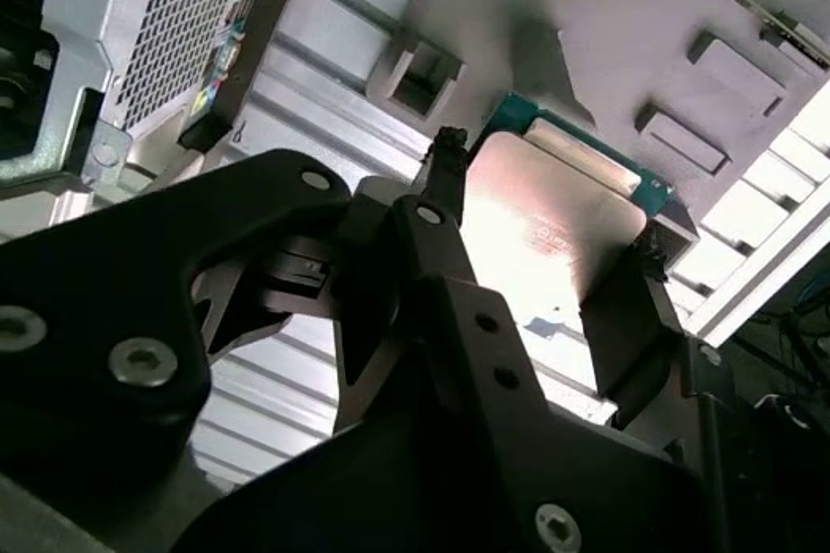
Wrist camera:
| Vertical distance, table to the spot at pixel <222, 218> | 278 mm. |
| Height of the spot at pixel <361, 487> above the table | 312 mm. |
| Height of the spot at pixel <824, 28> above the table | 0 mm. |
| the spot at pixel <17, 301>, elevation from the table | 305 mm. |
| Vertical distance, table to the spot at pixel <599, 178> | 229 mm. |
